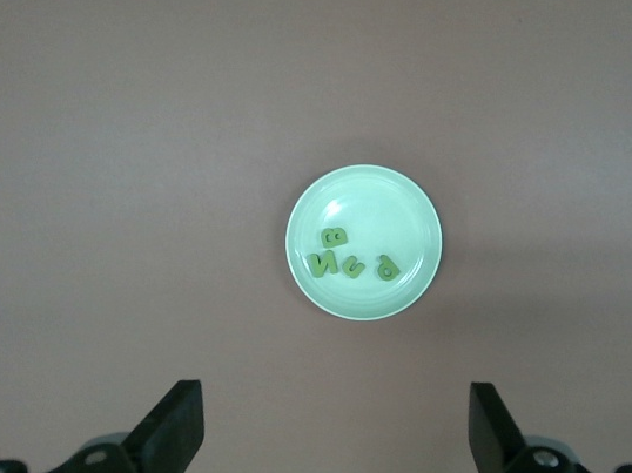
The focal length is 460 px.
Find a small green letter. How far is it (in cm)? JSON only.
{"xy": [388, 271], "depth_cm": 60.5}
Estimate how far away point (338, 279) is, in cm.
60.7
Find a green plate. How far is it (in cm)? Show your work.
Pixel: (364, 230)
Opposite edges: (286, 242), (441, 242)
Size in pixels = 441 − 286 = 155 px
Actual size ≈ 20.0 cm
Distance from the camera = focal length × actual size ÷ size in pixels = 460 × 20.0 ÷ 155 = 59.4 cm
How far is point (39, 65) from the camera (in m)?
0.57
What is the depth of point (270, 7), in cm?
58.2
